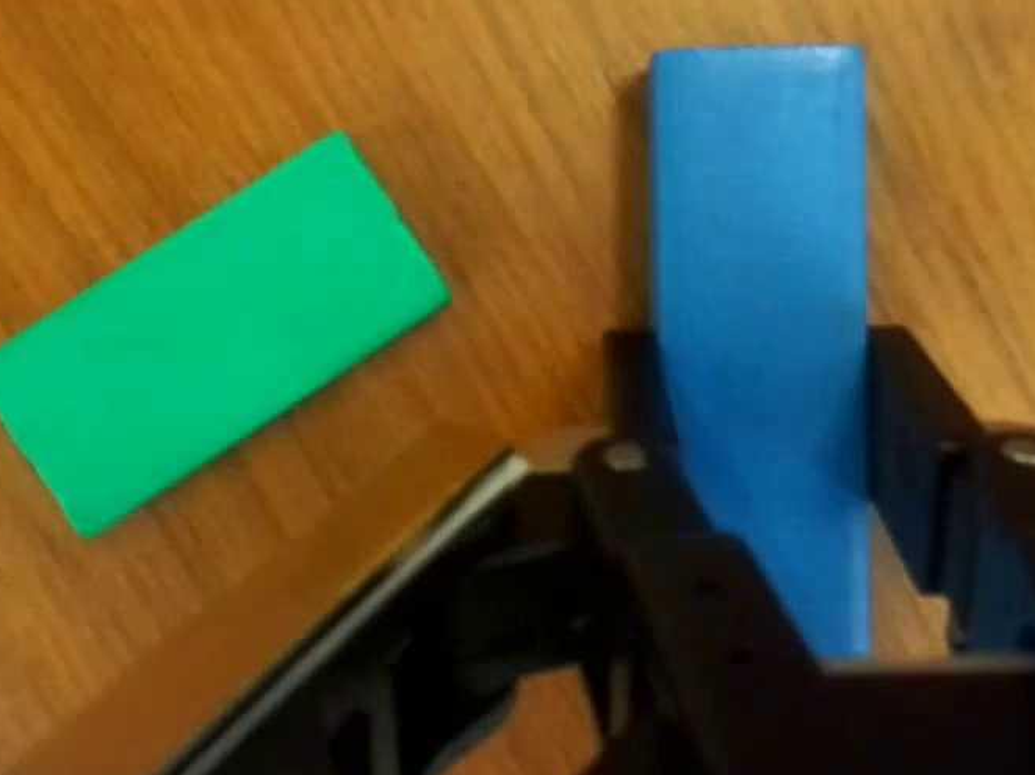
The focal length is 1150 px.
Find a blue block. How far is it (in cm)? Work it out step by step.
Position in the image: (761, 273)
Endpoints: (662, 353), (865, 351)
Size in the image = √((865 − 662)² + (353 − 351)²) = 203 px
True size ≈ 2.8 cm
Depth = focal length × true size ÷ size in the image = 1150 × 2.8 ÷ 203 = 15.9 cm
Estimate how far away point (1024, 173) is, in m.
0.180
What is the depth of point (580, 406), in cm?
17.6
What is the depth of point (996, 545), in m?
0.113
